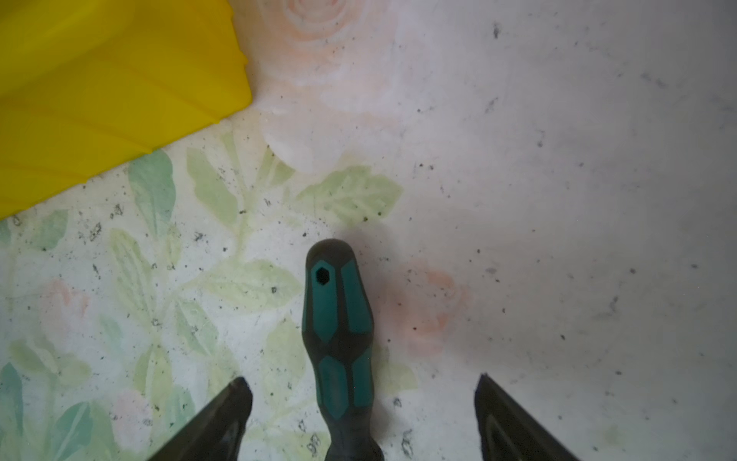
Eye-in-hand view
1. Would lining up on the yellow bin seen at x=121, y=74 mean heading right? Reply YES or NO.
NO
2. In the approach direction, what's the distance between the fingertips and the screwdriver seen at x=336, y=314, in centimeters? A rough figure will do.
2
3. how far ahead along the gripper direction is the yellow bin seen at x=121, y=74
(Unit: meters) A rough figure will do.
0.04
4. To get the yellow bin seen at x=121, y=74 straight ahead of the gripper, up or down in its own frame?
up
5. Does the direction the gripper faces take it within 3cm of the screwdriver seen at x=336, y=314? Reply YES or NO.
YES
